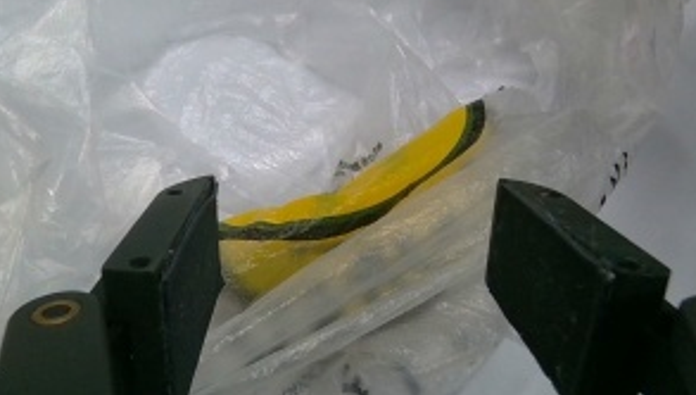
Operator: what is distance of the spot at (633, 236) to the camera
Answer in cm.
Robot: Roughly 22.7 cm from the viewpoint.
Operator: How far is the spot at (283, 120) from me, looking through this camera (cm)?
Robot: That's 19.5 cm.
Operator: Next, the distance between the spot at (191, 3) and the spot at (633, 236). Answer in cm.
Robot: Around 20.4 cm.
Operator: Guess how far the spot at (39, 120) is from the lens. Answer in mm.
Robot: Estimated at 140 mm.
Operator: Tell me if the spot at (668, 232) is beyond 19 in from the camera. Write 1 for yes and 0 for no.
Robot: 0
